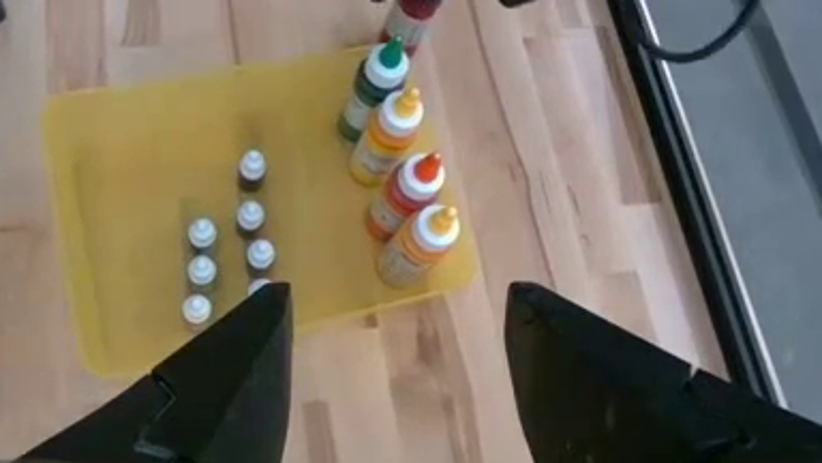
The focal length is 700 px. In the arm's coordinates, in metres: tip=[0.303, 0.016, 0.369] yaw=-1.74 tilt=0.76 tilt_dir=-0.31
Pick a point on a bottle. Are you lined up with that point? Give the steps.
Bottle: pixel (382, 73)
Where the gripper would land if lowered vertically: (283, 447)
Error right in the picture ~ 0.052 m
Error up in the picture ~ 0.230 m
Picture right, in the arm's axes = (cos(yaw), sin(yaw)) = (cos(-1.74), sin(-1.74)) = (-0.168, -0.986)
Picture up, in the arm's axes = (-sin(yaw), cos(yaw)) = (0.986, -0.168)
Move = error right * picture right + error up * picture up = 0.052 * (-0.168, -0.986) + 0.230 * (0.986, -0.168) = (0.218, -0.090) m
Goal = tip + move = (0.303, 0.016) + (0.218, -0.090) = (0.521, -0.074) m
Length of the move = sqrt(0.218**2 + (-0.090)**2) = 0.236 m
Lined up (within 0.02 m)? 0.236 >= 0.02, so no
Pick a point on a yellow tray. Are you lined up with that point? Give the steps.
Yellow tray: pixel (148, 140)
Where the gripper would land if lowered vertically: (283, 447)
Error right in the picture ~ -0.109 m
Error up in the picture ~ 0.214 m
Picture right, in the arm's axes = (cos(yaw), sin(yaw)) = (cos(-1.74), sin(-1.74)) = (-0.168, -0.986)
Picture up, in the arm's axes = (-sin(yaw), cos(yaw)) = (0.986, -0.168)
Move = error right * picture right + error up * picture up = -0.109 * (-0.168, -0.986) + 0.214 * (0.986, -0.168) = (0.229, 0.072) m
Goal = tip + move = (0.303, 0.016) + (0.229, 0.072) = (0.532, 0.088) m
Length of the move = sqrt(0.229**2 + 0.072**2) = 0.240 m
Lined up (within 0.02 m)? 0.240 >= 0.02, so no
